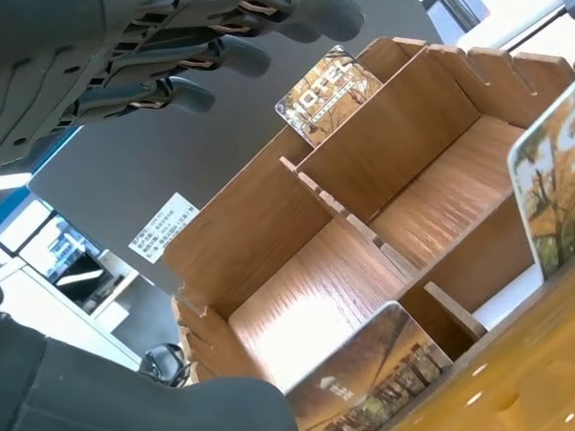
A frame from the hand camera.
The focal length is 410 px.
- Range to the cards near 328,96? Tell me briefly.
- The camera is separated from the cards near 328,96 by 23.8 cm.
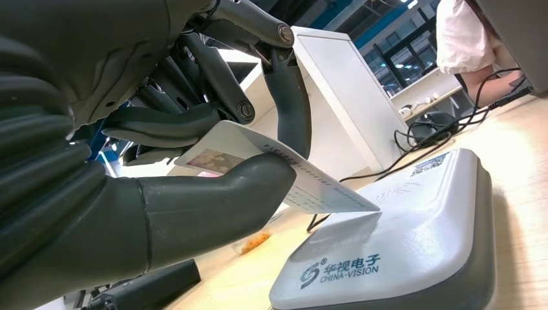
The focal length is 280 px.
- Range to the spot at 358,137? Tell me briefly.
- The camera is separated from the spot at 358,137 by 38.0 cm.
